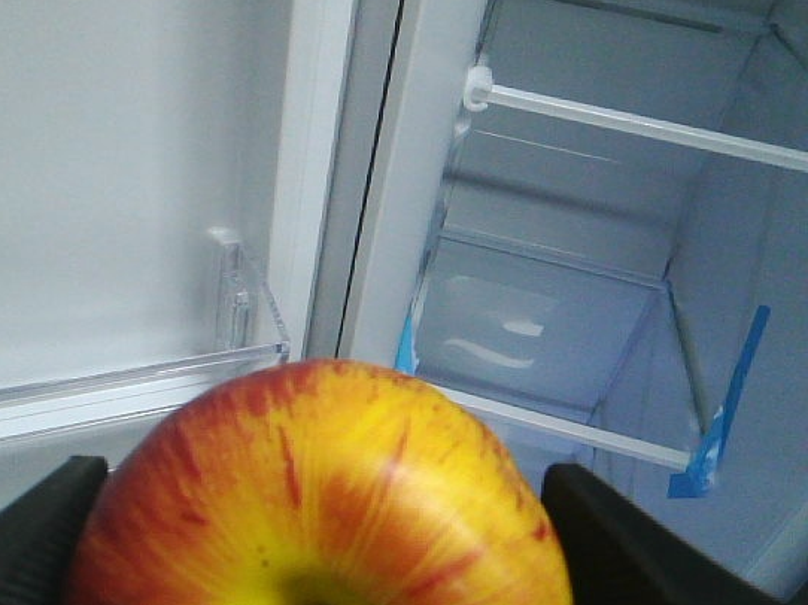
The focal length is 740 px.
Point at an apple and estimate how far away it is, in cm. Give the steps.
Location: (319, 540)
Opposite edges: (81, 535), (555, 535)
Apparent size = 555 - 81 = 474 px
Real size ~ 6.2 cm
Distance = focal length * real size / apparent size = 740 * 6.2 / 474 = 9.7 cm
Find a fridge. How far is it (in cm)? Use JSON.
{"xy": [70, 188], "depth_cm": 31.3}
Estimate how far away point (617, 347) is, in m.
1.198
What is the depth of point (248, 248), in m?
0.347
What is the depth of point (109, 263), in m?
0.341
